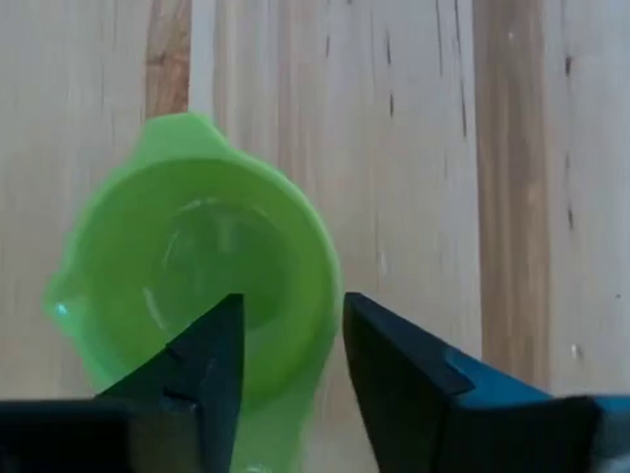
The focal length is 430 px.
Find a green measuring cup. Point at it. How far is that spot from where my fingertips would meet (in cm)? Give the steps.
Where the fingertips would meet: pixel (299, 310), depth ≈ 10.9 cm
Green measuring cup: pixel (198, 250), depth ≈ 12.3 cm
Forward = object depth − fingertip depth = 12.3 − 10.9 = 1.4 cm
Right of the fingertips ≈ -2.8 cm
Down from the fingertips ≈ -1.5 cm
Straight-line distance = √(forward² + right² + down²) = √(1.4² + (-2.8)² + (-1.5)²) = 3.5 cm
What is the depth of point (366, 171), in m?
0.128
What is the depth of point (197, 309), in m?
0.124
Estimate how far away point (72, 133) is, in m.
0.146
